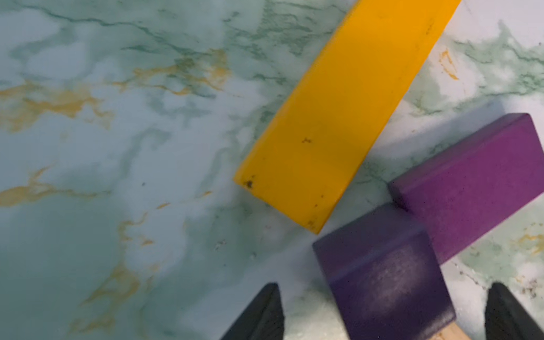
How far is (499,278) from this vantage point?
0.134 m

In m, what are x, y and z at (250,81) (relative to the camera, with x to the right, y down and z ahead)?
(-0.006, -0.028, 0.120)

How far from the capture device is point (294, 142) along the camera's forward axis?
0.108 meters

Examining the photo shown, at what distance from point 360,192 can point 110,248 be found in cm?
7.6

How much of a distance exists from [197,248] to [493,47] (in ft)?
0.425

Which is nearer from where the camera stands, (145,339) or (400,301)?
(400,301)

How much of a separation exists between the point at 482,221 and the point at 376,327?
0.051 m

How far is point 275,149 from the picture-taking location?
10.8 centimetres

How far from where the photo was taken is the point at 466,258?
132mm

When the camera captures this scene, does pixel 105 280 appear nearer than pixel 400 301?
No

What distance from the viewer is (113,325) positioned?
0.415ft

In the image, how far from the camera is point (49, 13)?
11.5 centimetres

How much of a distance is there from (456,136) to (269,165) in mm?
75

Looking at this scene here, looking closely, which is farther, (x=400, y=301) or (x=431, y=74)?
(x=431, y=74)

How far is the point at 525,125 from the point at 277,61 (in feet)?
0.310

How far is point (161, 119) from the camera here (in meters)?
0.120

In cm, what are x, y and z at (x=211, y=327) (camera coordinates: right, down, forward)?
(-1.6, 4.4, 12.8)

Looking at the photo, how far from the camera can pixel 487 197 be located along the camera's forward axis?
0.115m

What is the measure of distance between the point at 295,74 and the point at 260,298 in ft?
0.211

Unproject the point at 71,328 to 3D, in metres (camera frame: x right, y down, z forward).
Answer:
(-0.051, 0.038, 0.126)

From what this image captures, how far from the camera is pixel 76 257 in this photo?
0.406 ft
